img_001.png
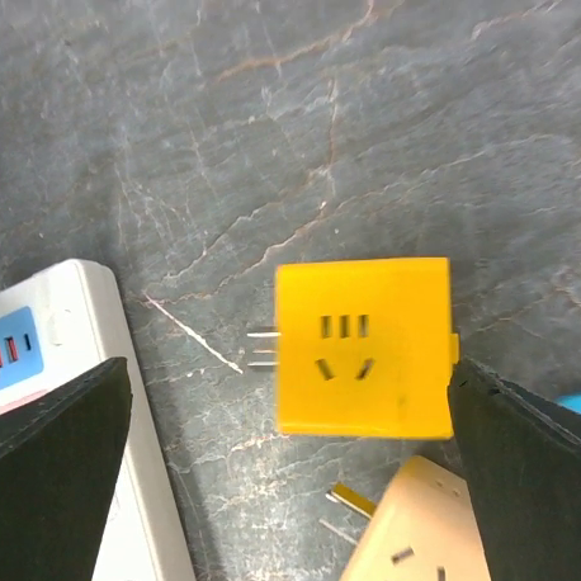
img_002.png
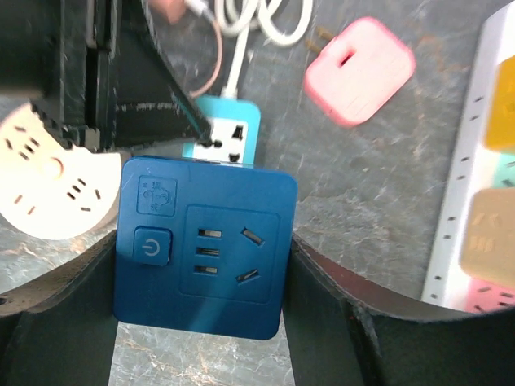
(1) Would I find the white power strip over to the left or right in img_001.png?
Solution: Left
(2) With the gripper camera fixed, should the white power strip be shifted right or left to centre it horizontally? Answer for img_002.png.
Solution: Left
